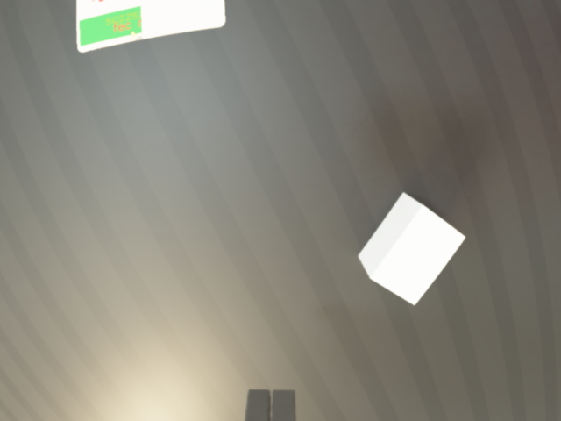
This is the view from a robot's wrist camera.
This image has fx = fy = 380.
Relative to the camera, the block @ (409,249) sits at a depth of 18.0 cm.
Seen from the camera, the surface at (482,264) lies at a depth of 21.6 cm.
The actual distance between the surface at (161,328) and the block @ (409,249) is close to 15.6 cm.
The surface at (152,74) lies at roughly 18.8 cm from the camera.
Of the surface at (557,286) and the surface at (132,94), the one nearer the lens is the surface at (132,94).
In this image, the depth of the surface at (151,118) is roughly 19.4 cm.
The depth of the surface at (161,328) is 22.5 cm.
